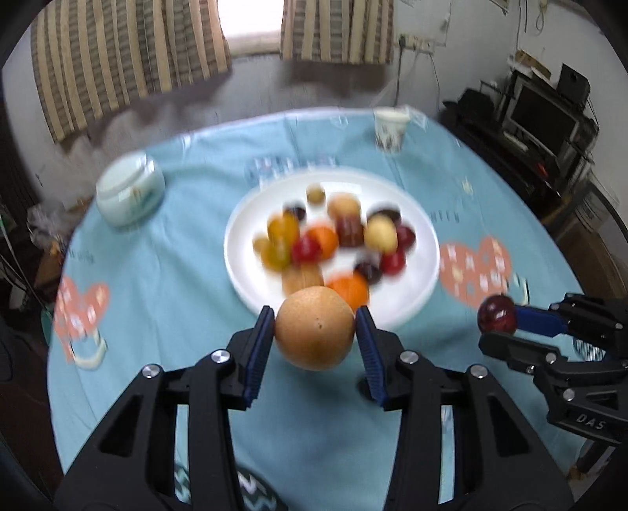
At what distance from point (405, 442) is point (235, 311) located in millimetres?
225

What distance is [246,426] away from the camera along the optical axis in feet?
0.569

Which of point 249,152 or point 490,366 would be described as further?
point 249,152

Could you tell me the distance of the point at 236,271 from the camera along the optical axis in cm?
24.6

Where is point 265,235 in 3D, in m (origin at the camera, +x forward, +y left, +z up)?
(0.304, 0.062, 0.019)

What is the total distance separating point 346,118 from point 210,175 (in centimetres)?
34.9

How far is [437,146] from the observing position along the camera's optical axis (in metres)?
0.466

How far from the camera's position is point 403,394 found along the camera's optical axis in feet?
0.221

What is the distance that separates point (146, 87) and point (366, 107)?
0.977 metres

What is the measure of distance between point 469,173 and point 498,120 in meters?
1.219

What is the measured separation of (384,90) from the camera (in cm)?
92.8

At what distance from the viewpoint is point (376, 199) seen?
33.8 centimetres

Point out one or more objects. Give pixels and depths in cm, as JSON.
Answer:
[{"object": "white plate", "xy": [424, 235], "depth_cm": 28.3}, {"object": "teal cloth", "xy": [165, 275], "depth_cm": 26.9}, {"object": "paper cup", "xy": [390, 131], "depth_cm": 40.0}, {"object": "round tan-orange fruit", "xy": [314, 328], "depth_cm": 11.0}, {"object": "pale lidded jar", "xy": [130, 191], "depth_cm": 28.2}]

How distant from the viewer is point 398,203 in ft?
1.059

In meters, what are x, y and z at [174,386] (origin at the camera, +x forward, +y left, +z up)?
(0.065, 0.049, -0.049)

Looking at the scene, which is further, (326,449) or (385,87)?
(385,87)

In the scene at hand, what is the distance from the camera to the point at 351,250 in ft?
0.960
